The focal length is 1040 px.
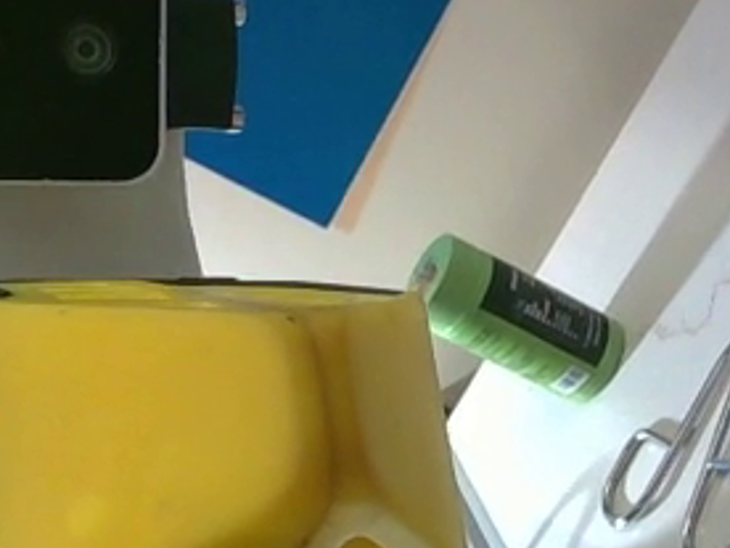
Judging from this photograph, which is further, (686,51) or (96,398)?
(686,51)

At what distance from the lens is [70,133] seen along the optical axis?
16.0 cm

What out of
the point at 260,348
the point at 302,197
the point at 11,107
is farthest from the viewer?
the point at 302,197

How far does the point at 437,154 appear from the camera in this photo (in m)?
0.723

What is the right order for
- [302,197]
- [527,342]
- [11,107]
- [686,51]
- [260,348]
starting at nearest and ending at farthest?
[260,348] → [11,107] → [527,342] → [686,51] → [302,197]

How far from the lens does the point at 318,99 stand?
27.75 inches

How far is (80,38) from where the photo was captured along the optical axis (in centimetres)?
16.0

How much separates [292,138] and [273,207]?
4.9 cm

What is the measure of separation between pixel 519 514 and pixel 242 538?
1.694 feet

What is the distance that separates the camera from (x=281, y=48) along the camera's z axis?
69.4 centimetres

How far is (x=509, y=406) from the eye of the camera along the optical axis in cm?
64.9

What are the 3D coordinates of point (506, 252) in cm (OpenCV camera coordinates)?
(9.9, -1.5, 74.7)

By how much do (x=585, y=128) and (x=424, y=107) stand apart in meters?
0.113

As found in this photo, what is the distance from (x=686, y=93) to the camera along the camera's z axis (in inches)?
24.85

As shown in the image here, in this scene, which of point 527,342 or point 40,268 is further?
point 527,342

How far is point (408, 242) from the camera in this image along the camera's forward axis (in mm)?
736

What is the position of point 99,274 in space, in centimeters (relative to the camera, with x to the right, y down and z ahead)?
(-4.3, 0.0, 16.7)

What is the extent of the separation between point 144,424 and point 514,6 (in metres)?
0.663

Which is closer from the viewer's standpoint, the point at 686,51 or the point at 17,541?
the point at 17,541

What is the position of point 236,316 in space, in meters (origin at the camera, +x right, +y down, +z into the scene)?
(-0.010, 0.003, 0.080)

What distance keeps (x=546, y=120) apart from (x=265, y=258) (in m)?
0.214

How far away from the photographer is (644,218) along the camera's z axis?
1.986 feet

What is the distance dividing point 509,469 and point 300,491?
0.548m
